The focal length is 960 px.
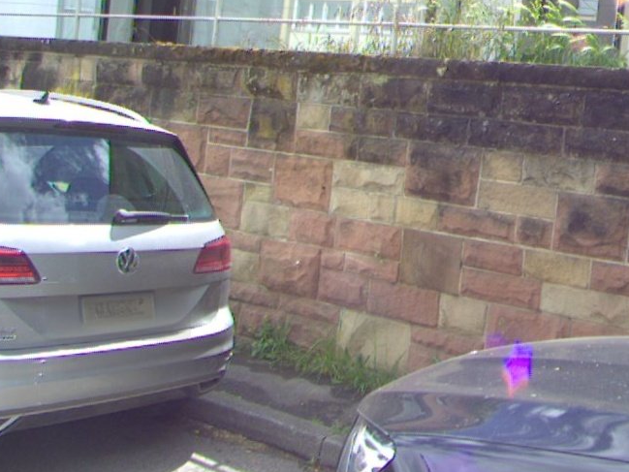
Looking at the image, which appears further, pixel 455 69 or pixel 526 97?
pixel 455 69

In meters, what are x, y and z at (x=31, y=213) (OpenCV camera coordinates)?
(-1.07, -0.09, 4.12)

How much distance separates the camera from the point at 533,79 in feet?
15.8

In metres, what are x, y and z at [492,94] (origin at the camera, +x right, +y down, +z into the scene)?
(0.95, -0.73, 5.02)

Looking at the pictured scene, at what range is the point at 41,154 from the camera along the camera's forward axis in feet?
13.8

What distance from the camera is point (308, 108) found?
19.6 feet

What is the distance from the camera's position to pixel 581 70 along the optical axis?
466 cm

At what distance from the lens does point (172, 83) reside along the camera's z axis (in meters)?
6.80

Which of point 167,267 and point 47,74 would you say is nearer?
point 167,267

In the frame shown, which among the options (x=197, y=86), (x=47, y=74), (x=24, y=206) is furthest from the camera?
(x=47, y=74)

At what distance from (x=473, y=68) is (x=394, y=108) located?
0.59 meters

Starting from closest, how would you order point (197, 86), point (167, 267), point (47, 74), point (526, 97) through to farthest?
point (167, 267), point (526, 97), point (197, 86), point (47, 74)

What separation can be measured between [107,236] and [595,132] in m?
2.30

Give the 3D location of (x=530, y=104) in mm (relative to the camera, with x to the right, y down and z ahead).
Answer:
(1117, -659, 4850)

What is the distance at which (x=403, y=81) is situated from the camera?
213 inches

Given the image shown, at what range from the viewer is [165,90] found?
22.7 feet

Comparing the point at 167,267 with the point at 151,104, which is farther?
the point at 151,104

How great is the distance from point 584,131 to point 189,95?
3.00m

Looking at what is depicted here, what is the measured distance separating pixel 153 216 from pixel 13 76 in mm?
4097

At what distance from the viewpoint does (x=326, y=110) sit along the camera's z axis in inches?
231

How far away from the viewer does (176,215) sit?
4661mm

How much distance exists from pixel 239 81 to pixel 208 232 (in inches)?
73.5

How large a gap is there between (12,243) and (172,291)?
768 millimetres
